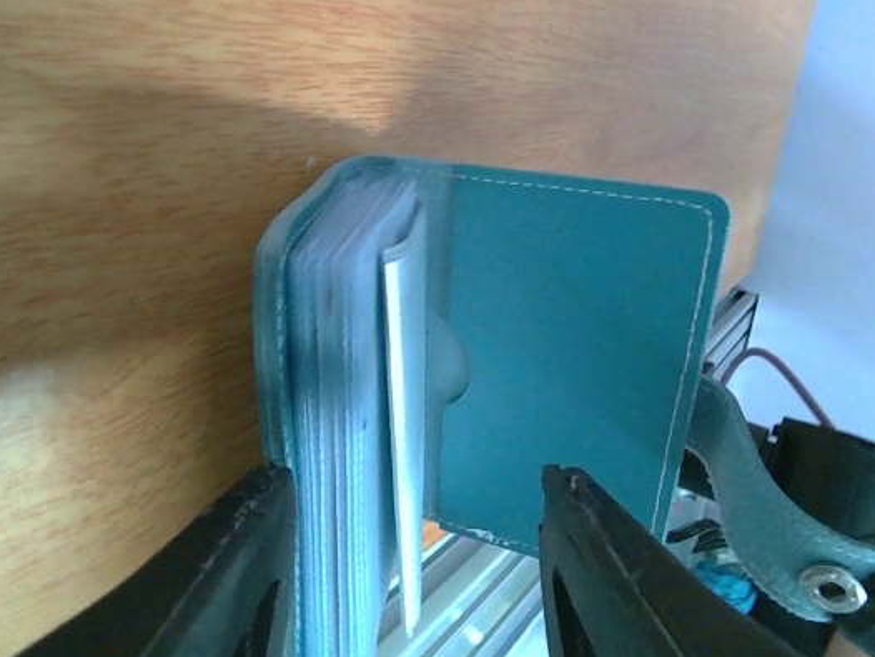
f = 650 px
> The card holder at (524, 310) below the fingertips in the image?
No
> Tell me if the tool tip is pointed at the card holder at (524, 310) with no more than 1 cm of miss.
No
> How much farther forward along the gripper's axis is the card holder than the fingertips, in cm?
5.7 cm
